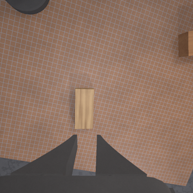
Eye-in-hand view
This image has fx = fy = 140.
How far is the block at (84, 108) from where the picture was taken? Answer: Somewhere near 321 mm.
If I drew a straight line from the spot at (29, 29) to the spot at (190, 109), how long would it be? Answer: roughly 439 mm
Camera-to-spot at (65, 122) range? Answer: 344 mm.
please estimate depth for the spot at (166, 88) Answer: It's 355 mm away.
How far does the camera sit from the spot at (190, 109)? Answer: 373 mm from the camera.
